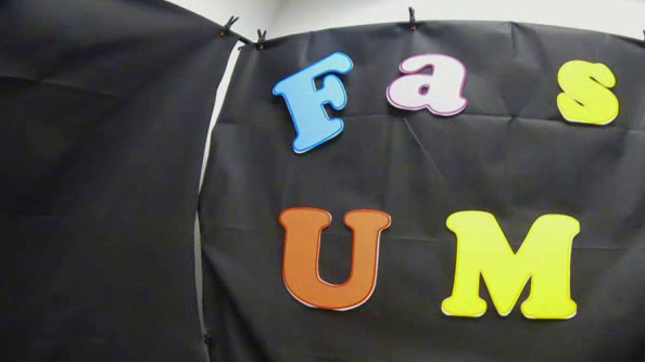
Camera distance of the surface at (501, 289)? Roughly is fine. 68 cm
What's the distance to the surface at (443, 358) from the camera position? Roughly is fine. 67 cm
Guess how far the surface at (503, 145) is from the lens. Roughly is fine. 77 cm
